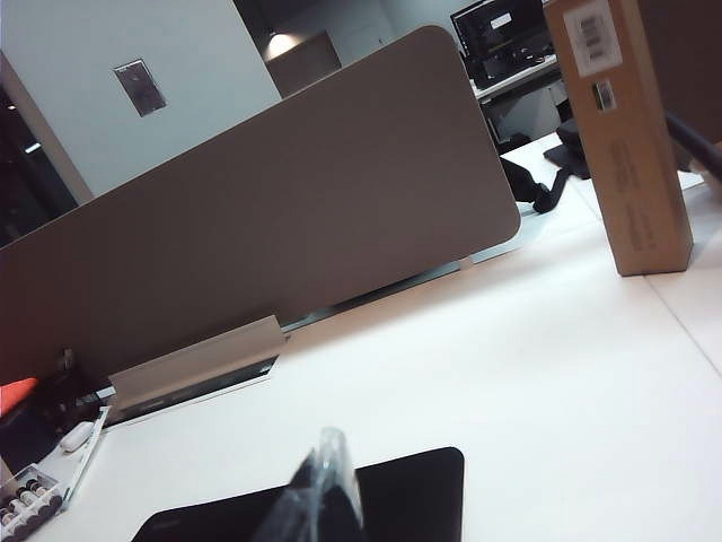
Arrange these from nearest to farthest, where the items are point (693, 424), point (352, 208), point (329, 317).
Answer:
1. point (693, 424)
2. point (352, 208)
3. point (329, 317)

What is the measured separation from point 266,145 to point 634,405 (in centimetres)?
57.7

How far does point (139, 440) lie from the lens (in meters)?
0.766

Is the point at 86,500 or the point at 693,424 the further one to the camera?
the point at 86,500

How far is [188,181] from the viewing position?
794 millimetres

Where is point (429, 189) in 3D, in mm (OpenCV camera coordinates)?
(90, -117, 747)

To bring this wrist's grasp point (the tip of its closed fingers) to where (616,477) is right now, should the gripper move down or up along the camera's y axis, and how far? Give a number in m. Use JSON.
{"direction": "down", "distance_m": 0.102}

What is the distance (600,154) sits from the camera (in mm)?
520

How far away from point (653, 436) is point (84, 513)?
645 millimetres

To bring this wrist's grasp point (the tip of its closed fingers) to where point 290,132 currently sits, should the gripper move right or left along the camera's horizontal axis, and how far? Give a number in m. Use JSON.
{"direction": "left", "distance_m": 0.102}

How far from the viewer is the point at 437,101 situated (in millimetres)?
695

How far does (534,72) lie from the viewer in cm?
285.7

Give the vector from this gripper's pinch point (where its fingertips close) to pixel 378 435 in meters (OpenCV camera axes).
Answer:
(0.020, 0.127, 0.413)

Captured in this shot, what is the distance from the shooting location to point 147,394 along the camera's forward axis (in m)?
0.935

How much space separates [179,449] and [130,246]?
14.20 inches

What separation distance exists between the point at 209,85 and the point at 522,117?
1906 mm

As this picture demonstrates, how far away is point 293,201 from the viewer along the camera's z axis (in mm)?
784

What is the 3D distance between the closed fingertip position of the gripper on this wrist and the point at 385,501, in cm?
35.7

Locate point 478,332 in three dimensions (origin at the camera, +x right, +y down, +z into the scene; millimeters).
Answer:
(130, 74, 599)

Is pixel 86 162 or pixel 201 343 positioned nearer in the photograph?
pixel 201 343

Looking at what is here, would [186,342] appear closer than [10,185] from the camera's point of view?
Yes

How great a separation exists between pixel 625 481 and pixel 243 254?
64.1 cm

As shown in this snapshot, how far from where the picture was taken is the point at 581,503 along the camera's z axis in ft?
1.120

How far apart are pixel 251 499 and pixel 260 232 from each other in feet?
1.395

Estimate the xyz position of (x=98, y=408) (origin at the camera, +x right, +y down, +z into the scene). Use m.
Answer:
(-0.498, 0.257, 0.956)

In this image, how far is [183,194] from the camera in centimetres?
80.5

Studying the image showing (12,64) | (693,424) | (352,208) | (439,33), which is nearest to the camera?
(693,424)
